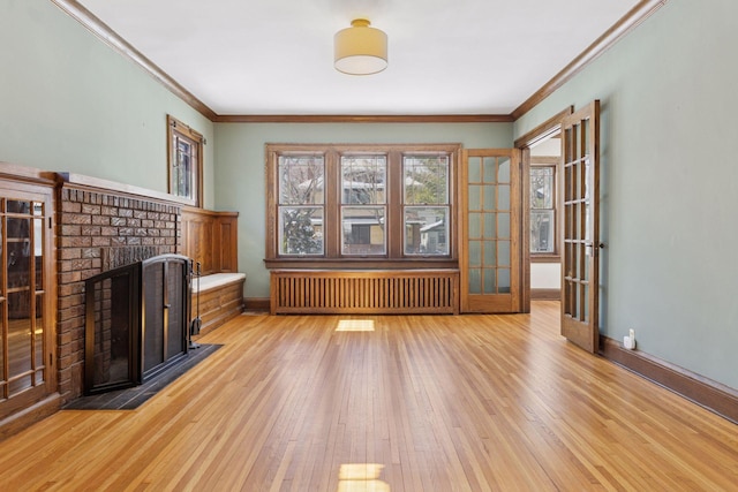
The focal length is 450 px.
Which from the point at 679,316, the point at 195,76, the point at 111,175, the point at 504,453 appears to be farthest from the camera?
the point at 195,76

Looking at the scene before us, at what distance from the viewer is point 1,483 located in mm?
1949

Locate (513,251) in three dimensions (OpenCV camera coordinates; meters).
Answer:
(2.05, 0.08, 6.32)

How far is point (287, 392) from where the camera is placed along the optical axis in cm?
311

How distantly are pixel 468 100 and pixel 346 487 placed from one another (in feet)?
17.0

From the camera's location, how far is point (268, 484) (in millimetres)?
1928

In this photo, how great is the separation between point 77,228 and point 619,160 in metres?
4.23

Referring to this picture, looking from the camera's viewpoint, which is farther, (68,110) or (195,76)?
(195,76)

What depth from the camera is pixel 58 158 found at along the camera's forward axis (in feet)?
10.6

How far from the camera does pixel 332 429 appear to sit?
8.20ft

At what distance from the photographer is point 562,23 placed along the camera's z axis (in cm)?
378

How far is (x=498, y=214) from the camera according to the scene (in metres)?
6.43

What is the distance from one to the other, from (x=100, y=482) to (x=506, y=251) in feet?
18.1

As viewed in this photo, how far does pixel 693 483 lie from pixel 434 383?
165cm

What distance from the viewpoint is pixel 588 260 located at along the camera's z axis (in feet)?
13.8

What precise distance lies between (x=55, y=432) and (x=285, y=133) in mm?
4970

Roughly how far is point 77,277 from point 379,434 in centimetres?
224

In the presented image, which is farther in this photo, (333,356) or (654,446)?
(333,356)

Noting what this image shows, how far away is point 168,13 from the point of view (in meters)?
3.57

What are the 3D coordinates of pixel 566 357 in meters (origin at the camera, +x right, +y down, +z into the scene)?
(1.78, 1.01, 4.02)

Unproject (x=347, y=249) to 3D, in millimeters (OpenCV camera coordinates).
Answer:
(-323, 52, 6734)

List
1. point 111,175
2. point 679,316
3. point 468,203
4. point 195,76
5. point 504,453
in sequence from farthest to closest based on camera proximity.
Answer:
point 468,203
point 195,76
point 111,175
point 679,316
point 504,453

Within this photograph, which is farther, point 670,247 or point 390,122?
point 390,122
